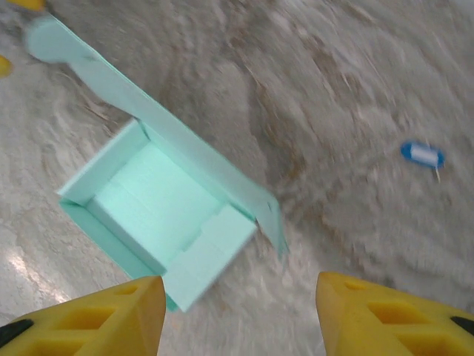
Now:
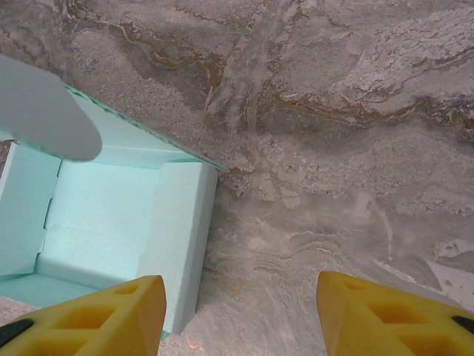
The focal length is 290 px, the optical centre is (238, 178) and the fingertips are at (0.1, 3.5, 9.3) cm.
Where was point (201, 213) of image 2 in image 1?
[236, 255]
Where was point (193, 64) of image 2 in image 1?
[287, 153]
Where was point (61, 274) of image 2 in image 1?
[102, 219]
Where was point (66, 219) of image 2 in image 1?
[128, 184]
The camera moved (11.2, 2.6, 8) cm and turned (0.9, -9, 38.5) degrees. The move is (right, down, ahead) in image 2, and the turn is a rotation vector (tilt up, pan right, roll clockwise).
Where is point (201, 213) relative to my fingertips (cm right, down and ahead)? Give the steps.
In image 1: (236, 255)
Lens distortion: small
With the camera's turn undone = (236, 255) rotated by (-0.9, 9, -38.5) degrees = (330, 231)
Shift in x = 330 - 201 = 129 px
Pixels from centre = 330 - 238 = 92 px
Depth = (focal length * move right - pixels from centre * move ahead) / shift = (290 * 11.2 - 92 * 8) / 129 = (3248 - 736) / 129 = 2512 / 129 = 19.5 cm
Right of the camera = (x - centre x) * depth / focal length = (201 - 238) * 19.5 / 290 = -2.5 cm
Down from the camera = (y - centre y) * depth / focal length = (213 - 178) * 19.5 / 290 = 2.4 cm
Offset = (right, down, depth) - fingertips = (-2.5, 2.4, 19.5) - (0.1, 3.5, 9.3) = (-2.6, -1.1, 10.2) cm
If I closed now, would that point be between the fingertips? no
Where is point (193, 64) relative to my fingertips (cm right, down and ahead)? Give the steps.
In image 1: (287, 153)
Lens distortion: small
With the camera's turn undone = (287, 153) rotated by (-0.9, 9, -38.5) degrees = (306, 116)
Shift in x = 306 - 193 = 113 px
Pixels from centre = 306 - 238 = 68 px
Depth = (focal length * move right - pixels from centre * move ahead) / shift = (290 * 11.2 - 68 * 8) / 113 = (3248 - 544) / 113 = 2704 / 113 = 23.9 cm
Right of the camera = (x - centre x) * depth / focal length = (193 - 238) * 23.9 / 290 = -3.7 cm
Down from the camera = (y - centre y) * depth / focal length = (64 - 178) * 23.9 / 290 = -9.4 cm
Offset = (right, down, depth) - fingertips = (-3.7, -9.4, 23.9) - (0.1, 3.5, 9.3) = (-3.8, -12.9, 14.6) cm
If I closed now, would that point be between the fingertips? no
